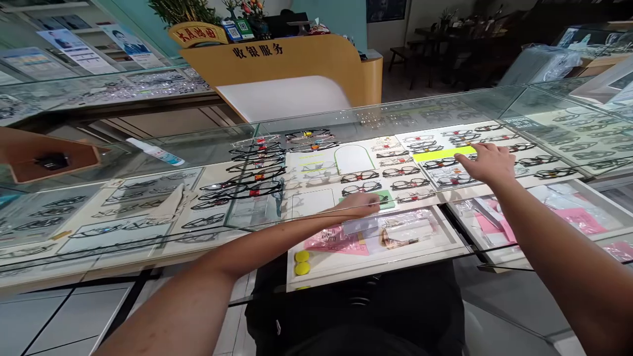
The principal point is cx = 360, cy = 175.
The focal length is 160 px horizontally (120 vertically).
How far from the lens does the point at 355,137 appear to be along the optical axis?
79.8cm

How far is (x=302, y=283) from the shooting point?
416mm

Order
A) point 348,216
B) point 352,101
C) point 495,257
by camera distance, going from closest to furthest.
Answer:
1. point 348,216
2. point 495,257
3. point 352,101

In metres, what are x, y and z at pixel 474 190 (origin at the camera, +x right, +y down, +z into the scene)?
(0.409, 0.070, 0.566)

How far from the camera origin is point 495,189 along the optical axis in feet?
1.02

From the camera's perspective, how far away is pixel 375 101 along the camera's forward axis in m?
1.66

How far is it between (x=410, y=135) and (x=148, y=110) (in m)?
2.90

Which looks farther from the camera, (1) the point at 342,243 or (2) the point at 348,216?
(1) the point at 342,243

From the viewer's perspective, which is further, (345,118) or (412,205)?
(345,118)

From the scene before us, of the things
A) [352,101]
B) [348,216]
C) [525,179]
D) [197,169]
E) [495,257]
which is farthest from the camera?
[352,101]

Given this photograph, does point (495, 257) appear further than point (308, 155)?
No

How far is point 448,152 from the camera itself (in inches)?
26.75

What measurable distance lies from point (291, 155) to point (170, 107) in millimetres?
2115

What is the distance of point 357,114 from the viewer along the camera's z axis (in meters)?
0.96

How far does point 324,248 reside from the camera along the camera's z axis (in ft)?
1.70

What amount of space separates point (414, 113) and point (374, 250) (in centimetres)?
92.8

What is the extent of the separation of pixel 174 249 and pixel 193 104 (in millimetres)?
2042

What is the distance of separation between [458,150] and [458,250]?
0.51 m

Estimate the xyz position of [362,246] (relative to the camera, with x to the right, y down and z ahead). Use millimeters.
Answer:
(6, 305, 512)

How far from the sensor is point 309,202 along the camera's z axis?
1.830ft

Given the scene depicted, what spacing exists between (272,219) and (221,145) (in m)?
0.71

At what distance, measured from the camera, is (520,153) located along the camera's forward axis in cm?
66.2

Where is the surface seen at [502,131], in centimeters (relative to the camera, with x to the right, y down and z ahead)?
(68.7, -28.5, 76.0)
